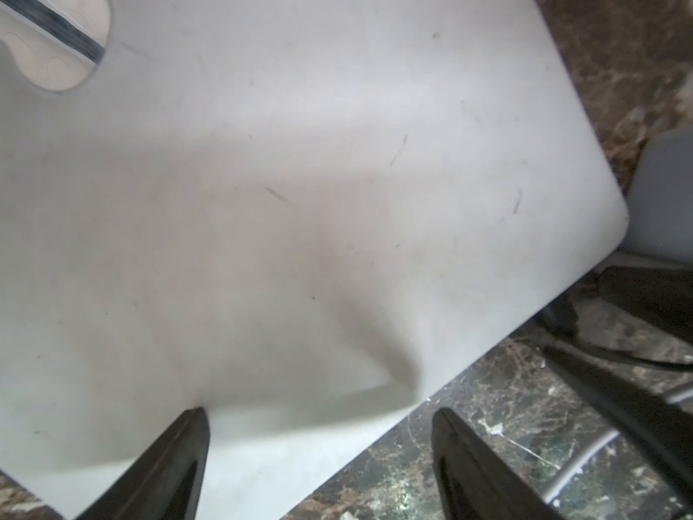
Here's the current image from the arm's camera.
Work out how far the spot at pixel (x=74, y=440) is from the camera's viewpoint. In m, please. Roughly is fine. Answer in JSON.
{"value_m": 0.08}
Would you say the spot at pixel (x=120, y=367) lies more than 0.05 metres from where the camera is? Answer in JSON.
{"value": true}
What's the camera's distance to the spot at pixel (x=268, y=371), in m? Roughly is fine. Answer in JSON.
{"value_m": 0.09}
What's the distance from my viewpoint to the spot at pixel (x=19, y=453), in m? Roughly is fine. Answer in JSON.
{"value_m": 0.08}
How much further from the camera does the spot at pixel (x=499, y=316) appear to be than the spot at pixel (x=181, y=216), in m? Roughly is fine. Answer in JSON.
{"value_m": 0.03}
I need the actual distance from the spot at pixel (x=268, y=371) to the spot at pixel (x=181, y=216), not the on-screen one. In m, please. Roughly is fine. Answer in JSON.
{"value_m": 0.05}
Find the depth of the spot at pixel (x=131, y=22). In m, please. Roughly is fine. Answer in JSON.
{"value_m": 0.07}
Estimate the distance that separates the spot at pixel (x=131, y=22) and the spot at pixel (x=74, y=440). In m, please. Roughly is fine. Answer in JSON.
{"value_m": 0.12}
